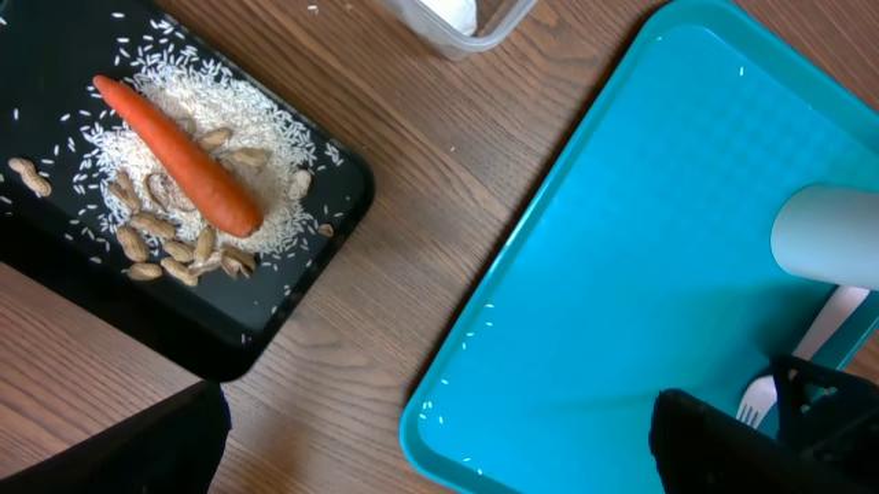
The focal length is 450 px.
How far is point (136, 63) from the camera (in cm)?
28.5
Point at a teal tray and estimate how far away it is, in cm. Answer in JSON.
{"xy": [636, 301], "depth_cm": 35.3}
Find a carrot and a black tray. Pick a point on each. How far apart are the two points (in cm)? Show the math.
Carrot: at (214, 192), depth ≈ 27.7 cm
Black tray: at (209, 324), depth ≈ 32.8 cm
Difference across the image ≈ 9.6 cm
Depth difference = 32.8 − 27.7 = 5.1 cm
Total distance = √(difference across the image² + depth difference²) = √(9.6² + 5.1²) = 10.9 cm
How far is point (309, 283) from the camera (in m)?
0.325
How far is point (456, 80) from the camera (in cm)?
30.9
